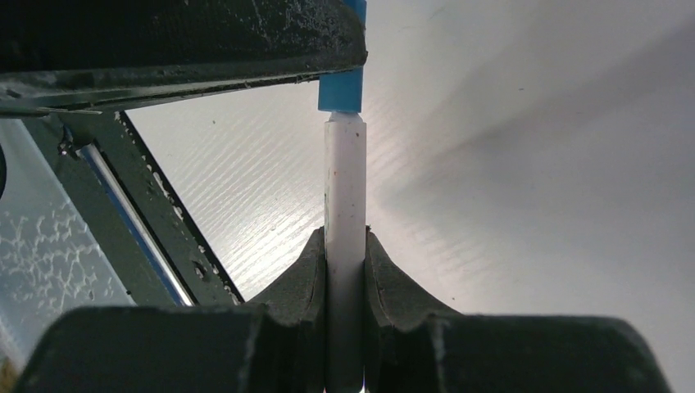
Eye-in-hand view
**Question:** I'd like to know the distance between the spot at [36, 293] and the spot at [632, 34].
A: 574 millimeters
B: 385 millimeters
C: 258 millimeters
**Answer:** A

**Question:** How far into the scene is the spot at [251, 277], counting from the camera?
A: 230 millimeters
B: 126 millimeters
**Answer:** A

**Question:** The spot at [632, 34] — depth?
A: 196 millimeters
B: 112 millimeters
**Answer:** B

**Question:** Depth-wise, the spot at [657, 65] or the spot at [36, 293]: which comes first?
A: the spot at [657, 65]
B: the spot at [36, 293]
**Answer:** A

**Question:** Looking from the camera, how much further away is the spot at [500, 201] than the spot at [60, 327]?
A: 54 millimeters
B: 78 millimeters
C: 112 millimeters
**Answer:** C

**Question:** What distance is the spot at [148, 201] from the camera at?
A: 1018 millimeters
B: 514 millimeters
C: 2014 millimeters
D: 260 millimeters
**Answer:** D

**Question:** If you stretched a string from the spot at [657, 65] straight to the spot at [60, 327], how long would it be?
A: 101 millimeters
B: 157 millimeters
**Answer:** B

